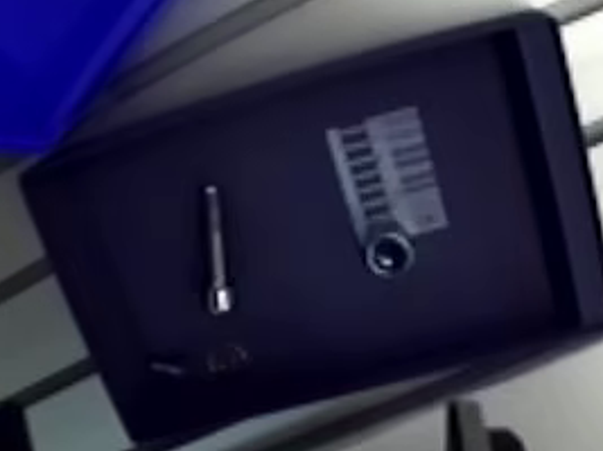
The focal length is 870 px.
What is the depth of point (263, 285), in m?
0.353
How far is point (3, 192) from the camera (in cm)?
34.2
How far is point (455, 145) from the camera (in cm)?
32.8
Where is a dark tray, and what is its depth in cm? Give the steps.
Pixel: (330, 330)
Edge pixels: (66, 296), (585, 165)
Apparent size = √((585 − 66)² + (296 − 165)²) = 535 px
Actual size ≈ 20.9 cm
Distance = focal length × actual size ÷ apparent size = 870 × 20.9 ÷ 535 = 34.0 cm
